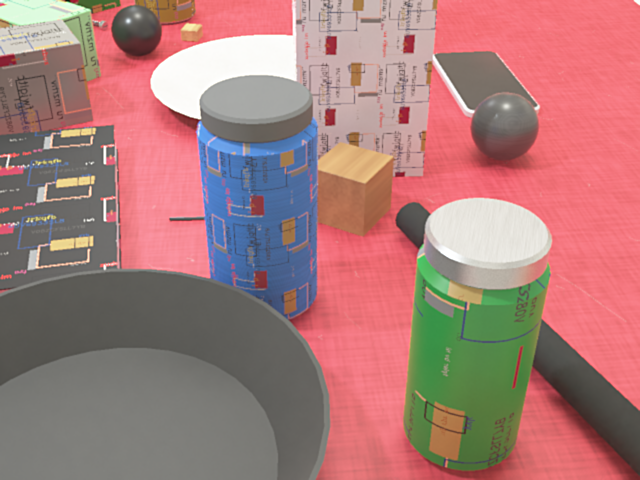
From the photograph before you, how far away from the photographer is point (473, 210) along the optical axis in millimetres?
381

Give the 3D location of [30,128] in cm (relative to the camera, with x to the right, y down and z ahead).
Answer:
(-26.5, -10.2, 73.8)

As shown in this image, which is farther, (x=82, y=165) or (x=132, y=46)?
(x=132, y=46)

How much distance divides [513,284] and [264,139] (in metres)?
0.16

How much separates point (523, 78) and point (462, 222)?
52.8cm

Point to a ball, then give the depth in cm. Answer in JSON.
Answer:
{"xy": [504, 126], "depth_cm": 66.4}

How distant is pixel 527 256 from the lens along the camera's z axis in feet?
1.15

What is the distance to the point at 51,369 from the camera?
1.571 ft

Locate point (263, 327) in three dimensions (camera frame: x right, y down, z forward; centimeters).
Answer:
(-3.2, 5.0, 46.2)

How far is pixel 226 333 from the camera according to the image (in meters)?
0.48

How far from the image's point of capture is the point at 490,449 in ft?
1.34

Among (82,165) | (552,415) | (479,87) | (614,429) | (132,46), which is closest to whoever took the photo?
(614,429)

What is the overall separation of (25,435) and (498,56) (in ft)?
2.12

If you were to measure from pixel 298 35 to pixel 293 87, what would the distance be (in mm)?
147

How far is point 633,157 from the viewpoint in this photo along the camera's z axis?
70.8cm

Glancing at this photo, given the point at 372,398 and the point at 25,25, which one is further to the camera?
the point at 25,25

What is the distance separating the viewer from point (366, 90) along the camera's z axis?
63.1 centimetres

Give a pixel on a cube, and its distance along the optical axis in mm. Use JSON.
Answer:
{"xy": [354, 188], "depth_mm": 584}

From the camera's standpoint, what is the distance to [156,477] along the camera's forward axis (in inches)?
16.28
